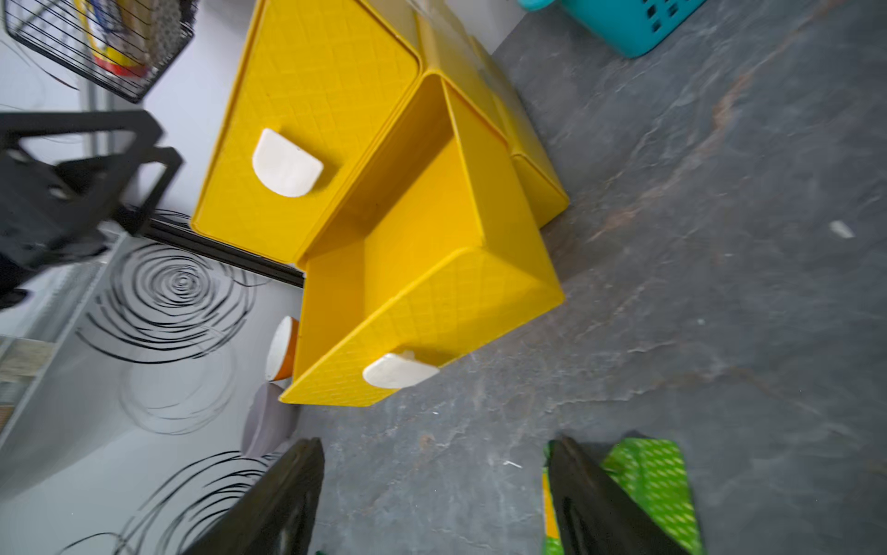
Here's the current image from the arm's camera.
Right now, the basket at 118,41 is 403 millimetres from the gripper tips.
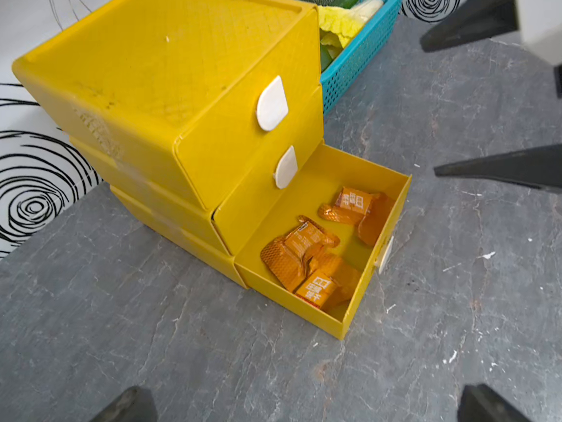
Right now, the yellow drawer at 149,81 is 250 millimetres from the gripper tips.
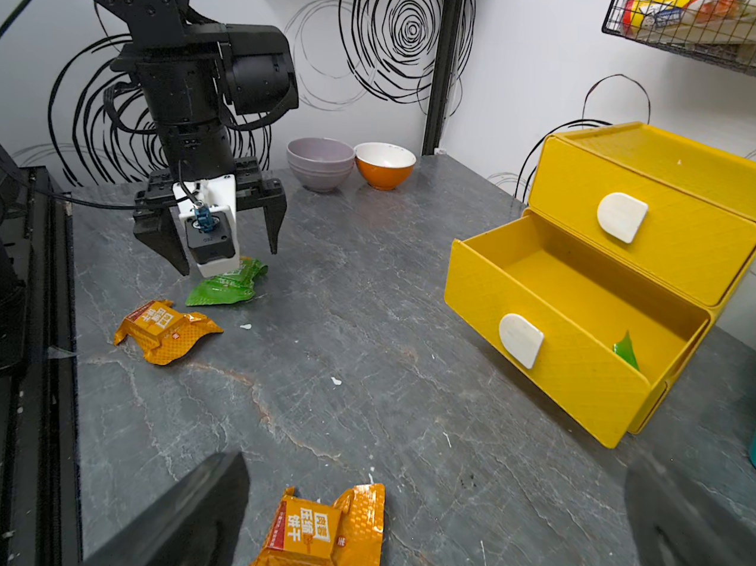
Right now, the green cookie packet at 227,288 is 418 millimetres from the gripper tips.
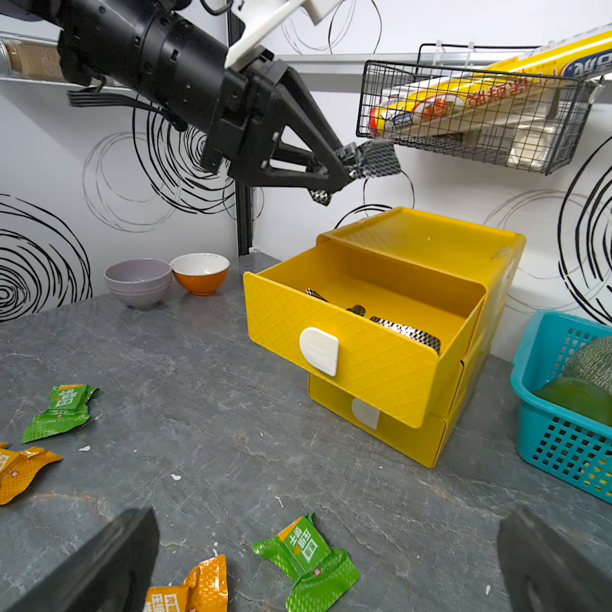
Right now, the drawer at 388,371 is 176 millimetres from the gripper tips.
